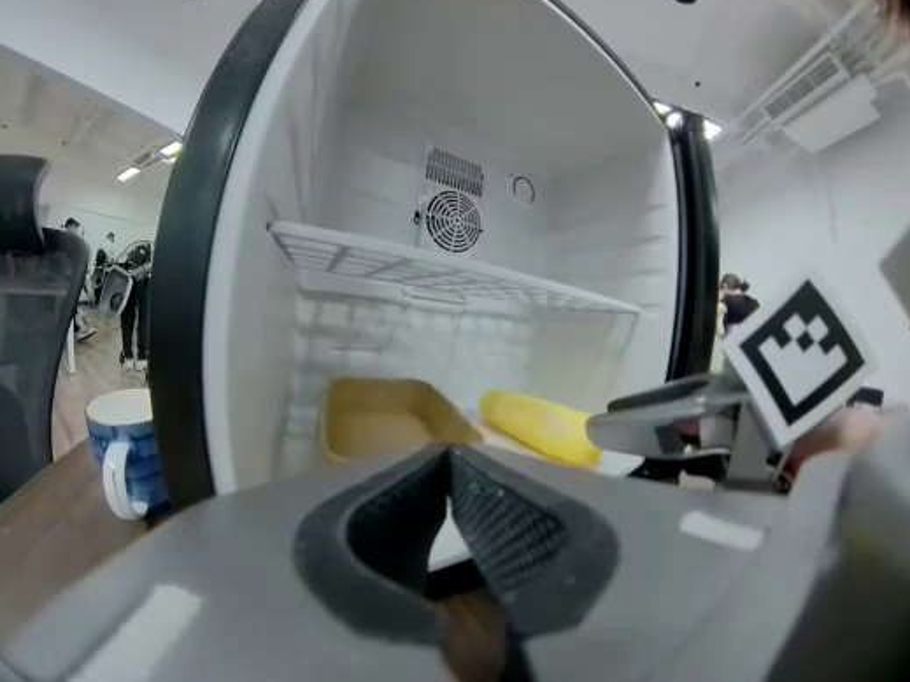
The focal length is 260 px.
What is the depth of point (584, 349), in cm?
33.4
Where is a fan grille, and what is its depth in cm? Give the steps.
Position in the image: (453, 218)
Opposite edges: (431, 199), (474, 243)
Span in pixels = √((474 - 431)² + (243 - 199)²) = 62 px
Actual span ≈ 8.2 cm
Depth = focal length · actual span / span in pixels = 260 · 8.2 / 62 = 34.4 cm
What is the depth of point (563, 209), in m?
0.386
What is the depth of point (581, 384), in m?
0.332
